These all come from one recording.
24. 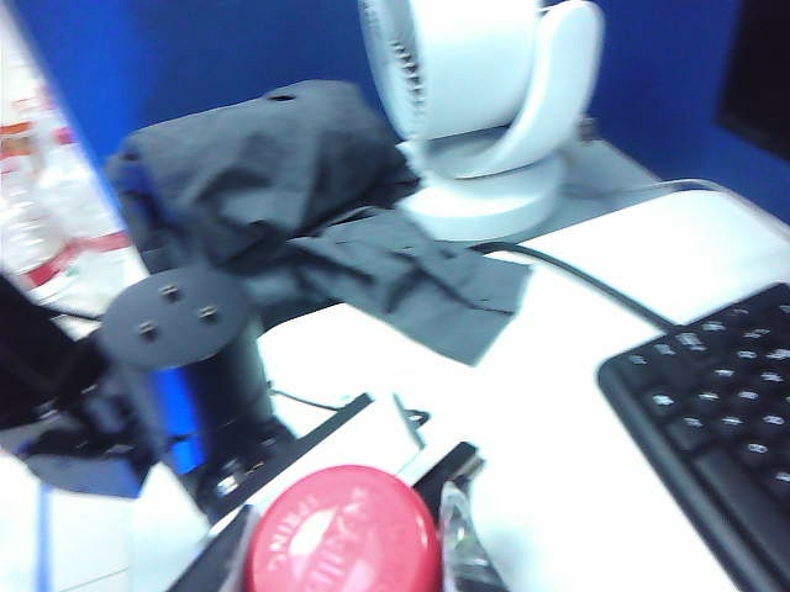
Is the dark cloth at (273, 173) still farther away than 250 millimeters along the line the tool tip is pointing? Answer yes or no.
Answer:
Yes.
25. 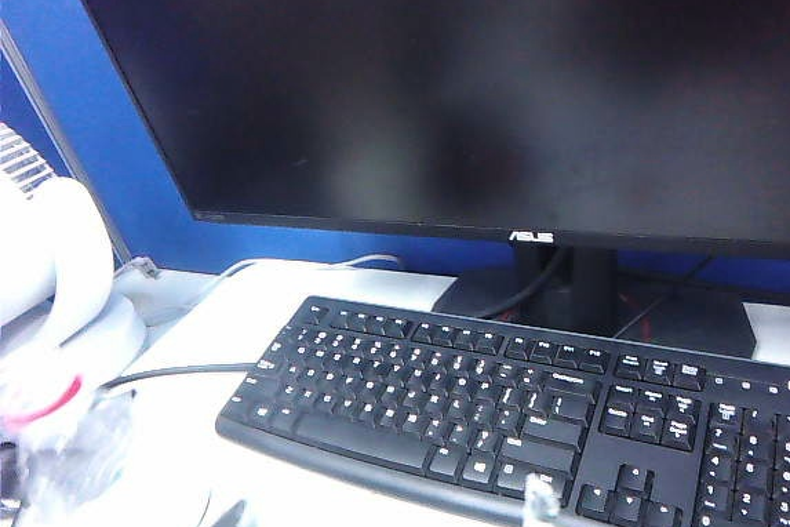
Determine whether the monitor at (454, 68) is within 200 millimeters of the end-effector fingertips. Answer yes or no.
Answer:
No.
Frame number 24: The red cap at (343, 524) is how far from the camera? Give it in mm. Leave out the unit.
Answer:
92
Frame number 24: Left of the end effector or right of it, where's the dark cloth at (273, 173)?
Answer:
left
